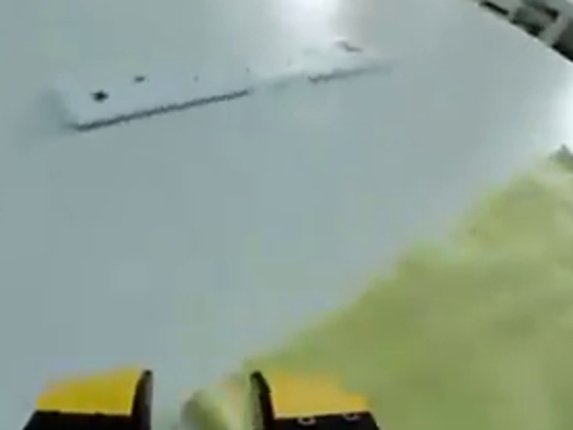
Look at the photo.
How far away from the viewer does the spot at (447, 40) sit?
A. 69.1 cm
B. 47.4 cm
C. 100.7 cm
B.
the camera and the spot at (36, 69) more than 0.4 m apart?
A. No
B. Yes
A.
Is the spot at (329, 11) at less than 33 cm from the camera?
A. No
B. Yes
A.
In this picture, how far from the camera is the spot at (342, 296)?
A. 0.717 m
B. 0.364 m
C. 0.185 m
C.
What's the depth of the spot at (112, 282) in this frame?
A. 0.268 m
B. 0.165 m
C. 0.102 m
B.
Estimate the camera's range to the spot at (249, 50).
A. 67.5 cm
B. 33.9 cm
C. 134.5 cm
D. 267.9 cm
B.
